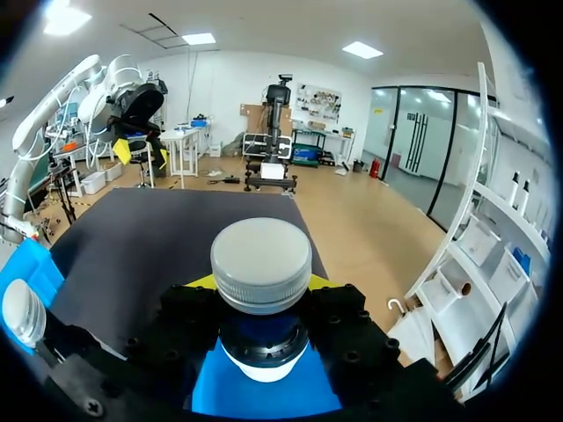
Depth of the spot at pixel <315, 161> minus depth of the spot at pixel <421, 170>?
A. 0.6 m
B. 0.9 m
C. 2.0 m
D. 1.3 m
D

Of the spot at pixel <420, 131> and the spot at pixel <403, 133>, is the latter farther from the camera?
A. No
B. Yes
B

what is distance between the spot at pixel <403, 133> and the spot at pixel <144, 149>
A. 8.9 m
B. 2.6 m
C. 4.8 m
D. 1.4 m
C

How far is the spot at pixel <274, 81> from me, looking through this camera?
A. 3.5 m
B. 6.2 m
A

